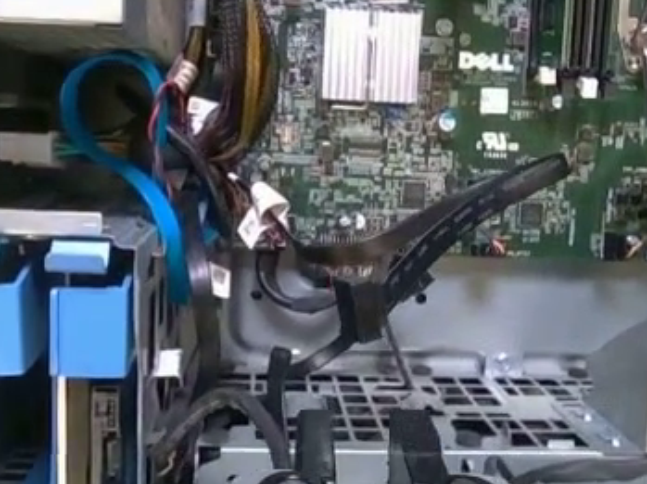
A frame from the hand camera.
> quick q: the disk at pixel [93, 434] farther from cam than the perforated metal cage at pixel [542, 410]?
nope
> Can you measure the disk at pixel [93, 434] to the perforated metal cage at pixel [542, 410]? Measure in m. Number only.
0.201
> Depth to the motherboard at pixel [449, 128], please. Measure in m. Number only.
0.335
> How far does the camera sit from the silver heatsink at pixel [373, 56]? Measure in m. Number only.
0.326
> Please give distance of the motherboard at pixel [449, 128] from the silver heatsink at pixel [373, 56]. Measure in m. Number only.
0.048
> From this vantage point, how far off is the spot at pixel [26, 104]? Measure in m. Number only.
0.259
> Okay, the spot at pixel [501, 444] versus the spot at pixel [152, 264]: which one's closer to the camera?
spot at pixel [152, 264]
